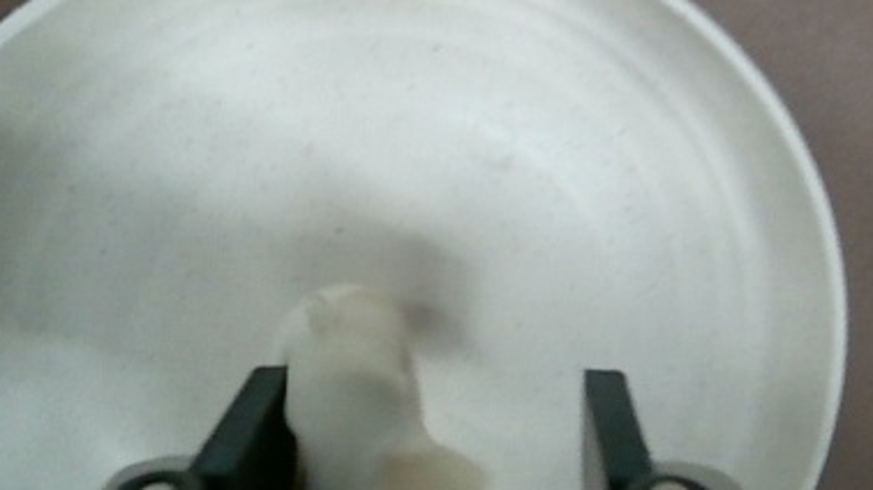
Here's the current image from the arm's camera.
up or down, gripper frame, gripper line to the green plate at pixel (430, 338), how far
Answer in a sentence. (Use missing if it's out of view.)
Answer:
missing
